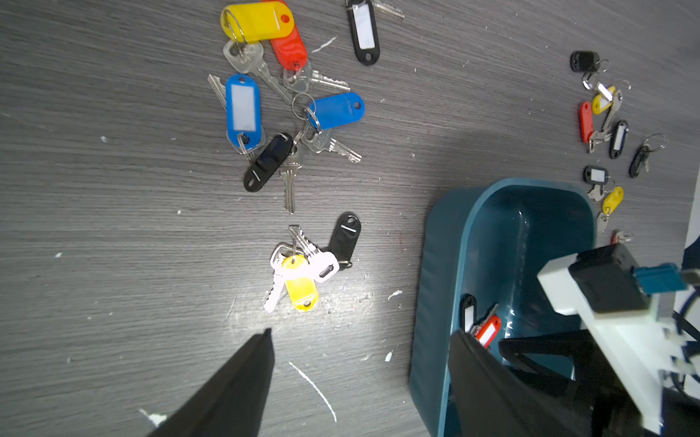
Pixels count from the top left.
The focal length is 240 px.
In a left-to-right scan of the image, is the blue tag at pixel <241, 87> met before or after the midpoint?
before
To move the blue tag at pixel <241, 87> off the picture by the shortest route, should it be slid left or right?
left
